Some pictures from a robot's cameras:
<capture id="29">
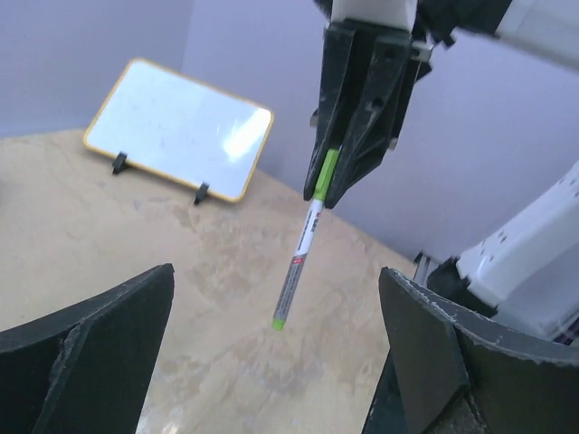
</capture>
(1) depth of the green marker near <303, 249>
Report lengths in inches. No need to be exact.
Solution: 10 in.
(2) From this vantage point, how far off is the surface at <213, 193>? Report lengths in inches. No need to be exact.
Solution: 25 in.
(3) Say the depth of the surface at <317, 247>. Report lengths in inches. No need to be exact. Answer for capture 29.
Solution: 26 in.
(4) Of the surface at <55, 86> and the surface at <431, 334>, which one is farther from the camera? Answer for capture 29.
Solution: The surface at <55, 86>.
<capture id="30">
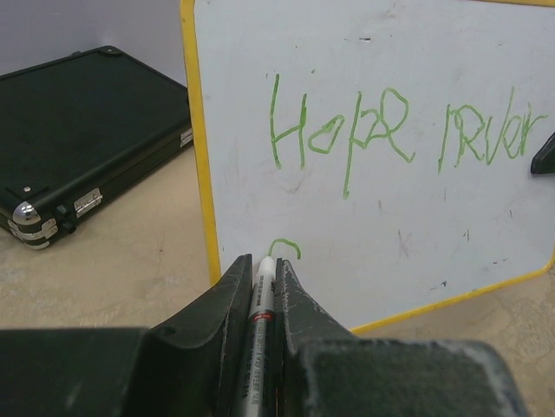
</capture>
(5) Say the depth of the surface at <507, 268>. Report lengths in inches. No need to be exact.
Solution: 11 in.
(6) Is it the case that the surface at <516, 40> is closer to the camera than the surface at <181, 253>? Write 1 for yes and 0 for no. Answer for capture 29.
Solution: 1
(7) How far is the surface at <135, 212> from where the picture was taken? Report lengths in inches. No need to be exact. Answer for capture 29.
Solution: 22 in.
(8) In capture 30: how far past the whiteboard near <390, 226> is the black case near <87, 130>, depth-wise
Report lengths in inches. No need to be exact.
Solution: 7 in.
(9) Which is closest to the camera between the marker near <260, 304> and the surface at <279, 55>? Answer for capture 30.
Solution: The marker near <260, 304>.
